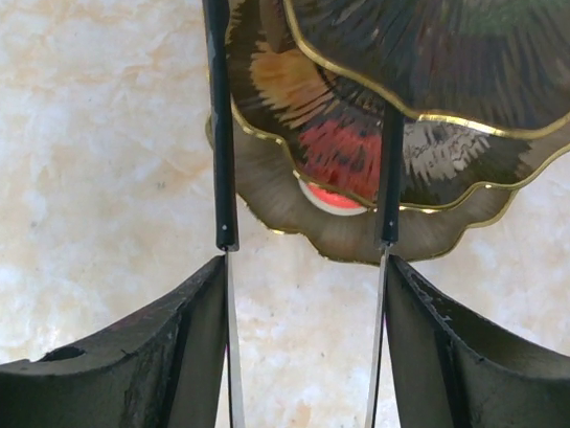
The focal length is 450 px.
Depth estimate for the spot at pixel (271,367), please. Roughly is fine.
~34 cm
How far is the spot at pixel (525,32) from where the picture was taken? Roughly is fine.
~12 cm
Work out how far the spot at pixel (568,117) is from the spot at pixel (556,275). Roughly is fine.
~29 cm
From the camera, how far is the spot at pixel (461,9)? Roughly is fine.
~12 cm
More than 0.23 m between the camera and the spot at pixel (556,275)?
yes
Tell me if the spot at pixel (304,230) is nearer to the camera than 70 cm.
yes
